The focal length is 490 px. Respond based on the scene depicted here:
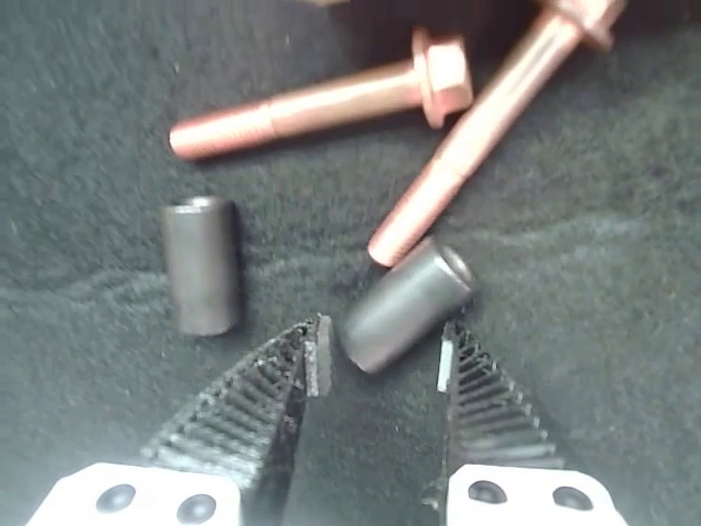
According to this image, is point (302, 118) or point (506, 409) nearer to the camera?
point (506, 409)

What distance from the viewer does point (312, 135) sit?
0.420ft

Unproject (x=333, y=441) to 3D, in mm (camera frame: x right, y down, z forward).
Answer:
(-9, 55, 154)

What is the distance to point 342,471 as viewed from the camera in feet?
0.515

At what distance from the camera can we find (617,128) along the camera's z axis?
0.370 feet

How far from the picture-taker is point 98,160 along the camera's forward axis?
0.471ft

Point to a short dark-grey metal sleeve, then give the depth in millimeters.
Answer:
[406,305], 124 millimeters

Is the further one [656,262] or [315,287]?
[315,287]

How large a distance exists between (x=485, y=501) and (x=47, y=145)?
149 millimetres

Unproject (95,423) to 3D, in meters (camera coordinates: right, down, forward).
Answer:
(-0.094, 0.056, 0.173)

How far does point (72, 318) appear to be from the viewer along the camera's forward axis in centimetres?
16.2

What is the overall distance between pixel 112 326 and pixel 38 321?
0.093 feet

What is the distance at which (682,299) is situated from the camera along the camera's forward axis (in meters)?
0.120

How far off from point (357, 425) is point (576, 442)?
62mm

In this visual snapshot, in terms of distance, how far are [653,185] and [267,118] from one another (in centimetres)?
9.2

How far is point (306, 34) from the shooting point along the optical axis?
12.1 cm

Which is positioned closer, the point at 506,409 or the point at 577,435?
the point at 506,409

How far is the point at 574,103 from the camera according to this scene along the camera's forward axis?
0.113 meters
